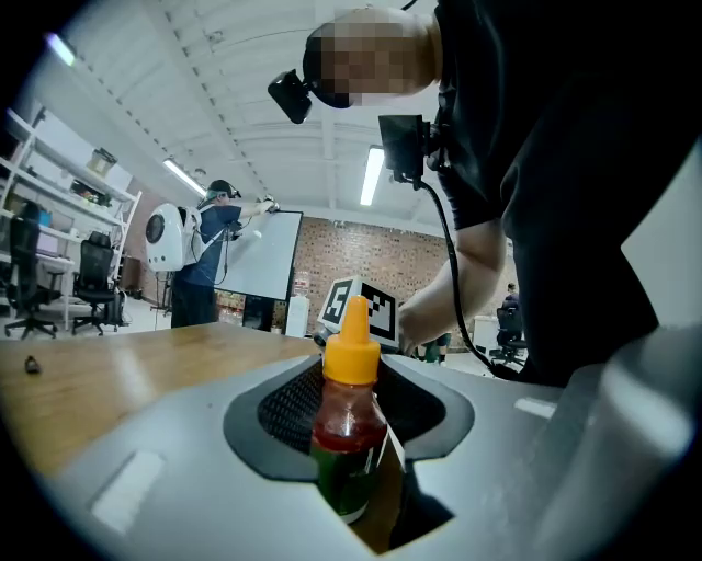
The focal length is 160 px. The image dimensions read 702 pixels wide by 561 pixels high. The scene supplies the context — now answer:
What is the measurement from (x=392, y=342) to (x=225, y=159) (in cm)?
355.2

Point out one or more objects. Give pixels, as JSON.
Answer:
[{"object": "small sauce bottle", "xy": [348, 421]}]

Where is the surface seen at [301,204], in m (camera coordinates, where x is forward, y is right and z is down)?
(3.411, -1.106, -1.623)

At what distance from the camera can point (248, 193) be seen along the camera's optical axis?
9.956ft

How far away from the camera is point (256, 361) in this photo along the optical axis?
346 mm

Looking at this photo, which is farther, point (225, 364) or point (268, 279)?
point (268, 279)

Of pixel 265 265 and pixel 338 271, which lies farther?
pixel 338 271

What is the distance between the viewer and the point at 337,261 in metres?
3.176

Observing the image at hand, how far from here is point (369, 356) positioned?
8.3 centimetres

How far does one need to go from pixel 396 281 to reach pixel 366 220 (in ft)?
4.609

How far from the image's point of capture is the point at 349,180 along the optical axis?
2.666 metres

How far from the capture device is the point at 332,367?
0.277 ft

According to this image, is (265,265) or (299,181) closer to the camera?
(265,265)

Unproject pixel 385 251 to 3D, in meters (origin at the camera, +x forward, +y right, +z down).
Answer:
(3.284, 0.696, -0.527)

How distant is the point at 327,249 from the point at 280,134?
2.101 metres

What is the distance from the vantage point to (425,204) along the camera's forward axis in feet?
9.332

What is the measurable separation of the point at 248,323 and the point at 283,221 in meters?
1.866

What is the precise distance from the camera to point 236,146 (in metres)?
1.839
